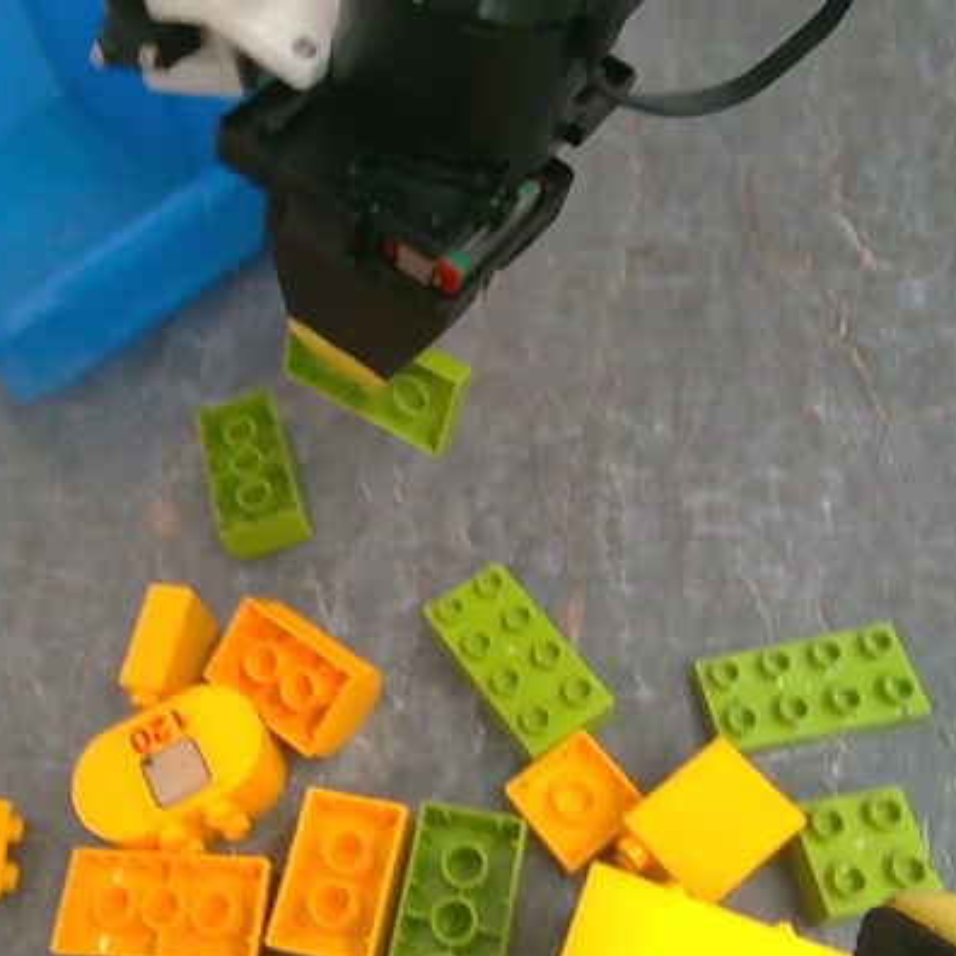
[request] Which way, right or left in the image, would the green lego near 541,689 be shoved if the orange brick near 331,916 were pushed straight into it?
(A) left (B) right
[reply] B
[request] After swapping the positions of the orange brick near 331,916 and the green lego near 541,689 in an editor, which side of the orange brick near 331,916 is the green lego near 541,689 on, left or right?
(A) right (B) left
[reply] B
